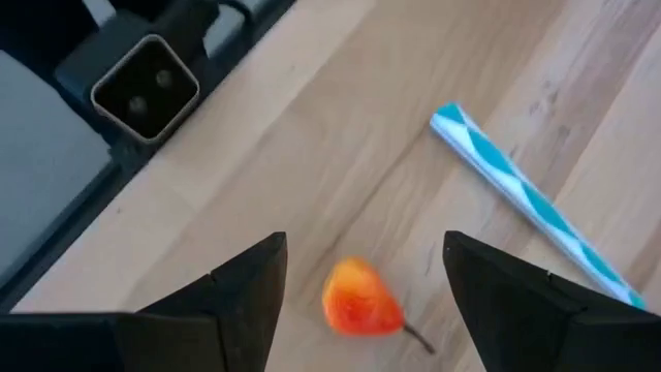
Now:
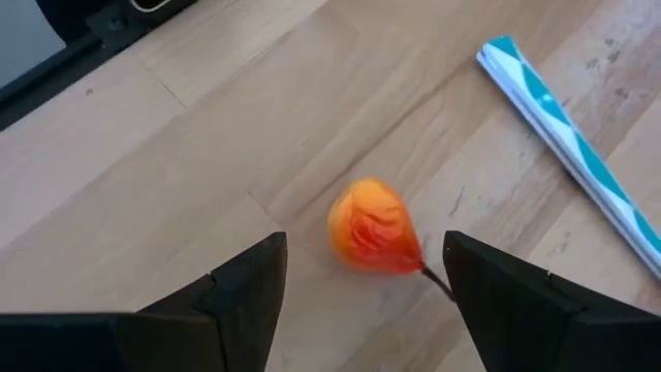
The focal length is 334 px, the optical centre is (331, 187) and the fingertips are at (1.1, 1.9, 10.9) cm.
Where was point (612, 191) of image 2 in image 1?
[559, 229]
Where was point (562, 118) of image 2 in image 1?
[508, 170]
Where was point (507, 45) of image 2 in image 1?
[453, 112]
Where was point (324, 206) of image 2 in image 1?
[318, 284]
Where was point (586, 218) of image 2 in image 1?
[544, 254]
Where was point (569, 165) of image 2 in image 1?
[523, 210]
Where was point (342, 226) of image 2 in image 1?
[333, 303]
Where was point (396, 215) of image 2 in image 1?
[375, 289]
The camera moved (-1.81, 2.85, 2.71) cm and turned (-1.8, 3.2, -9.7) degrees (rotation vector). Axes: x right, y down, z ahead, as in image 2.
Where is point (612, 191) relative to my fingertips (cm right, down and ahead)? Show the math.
Match in image 1: (559, 229)
Lens distortion: small
Corrected for the turn = (559, 229) rotated by (1.8, -3.2, 9.7) degrees = (523, 252)
Parallax in x = 523 − 612 = -89 px
Pixels from centre = 523 − 331 = 192 px
Depth = (focal length × move right − pixels from centre × move ahead) ÷ parallax = (334 × (-1.81) − 192 × 2.71) ÷ (-89) = (-604.54 − 520.32) ÷ (-89) = -1124.86 ÷ (-89) = 12.6 cm
Right of the camera ≈ 10.8 cm
Down from the camera ≈ 0.1 cm
From the fingertips = (right, down, depth) − fingertips = (10.8, 0.1, 12.6) − (1.1, 1.9, 10.9) = (9.7, -1.8, 1.7) cm
Would the fingertips close on that exact spot? no
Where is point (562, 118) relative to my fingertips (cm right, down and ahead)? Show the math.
Match in image 1: (508, 170)
Lens distortion: small
Corrected for the turn = (508, 170) rotated by (1.8, -3.2, 9.7) degrees = (486, 188)
Parallax in x = 486 − 562 = -76 px
Pixels from centre = 486 − 331 = 155 px
Depth = (focal length × move right − pixels from centre × move ahead) ÷ parallax = (334 × (-1.81) − 155 × 2.71) ÷ (-76) = (-604.54 − 420.05) ÷ (-76) = -1024.59 ÷ (-76) = 13.5 cm
Right of the camera = (x − centre x) × depth ÷ focal length = (562 − 331) × 13.5 ÷ 334 = 9.3 cm
Down from the camera = (y − centre y) × depth ÷ focal length = (118 − 187) × 13.5 ÷ 334 = -2.8 cm
From the fingertips = (right, down, depth) − fingertips = (9.3, -2.8, 13.5) − (1.1, 1.9, 10.9) = (8.2, -4.7, 2.6) cm
Would the fingertips close on that exact spot? no
